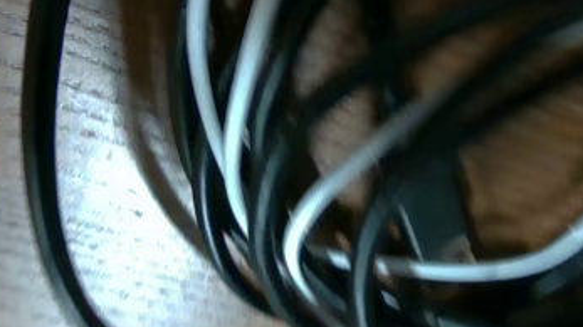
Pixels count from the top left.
> Pixel <157, 307> further away than pixel <345, 51>? Write 1 for yes and 0 for no.
1
> Quick check: how far is pixel <345, 51> from pixel <563, 267>?
7.0 cm.
> What's the distance from my viewpoint to pixel <237, 136>?
10.2 cm.
